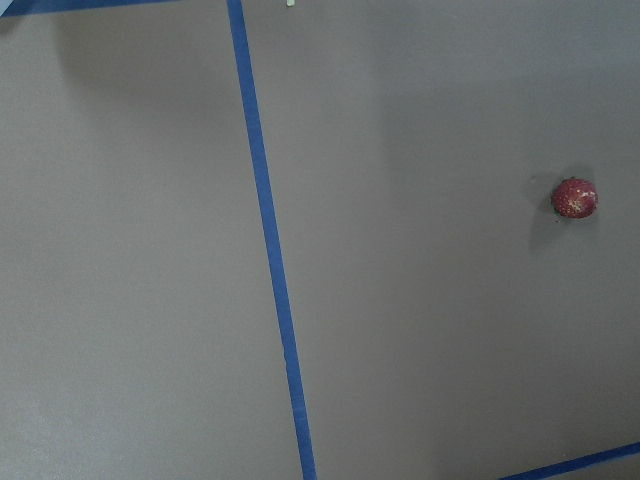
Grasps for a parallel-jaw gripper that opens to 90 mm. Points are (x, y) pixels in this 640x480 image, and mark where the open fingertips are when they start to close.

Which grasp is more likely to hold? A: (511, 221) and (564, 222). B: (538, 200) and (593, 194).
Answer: B

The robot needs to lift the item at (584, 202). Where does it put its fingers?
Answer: [[544, 170], [595, 222]]

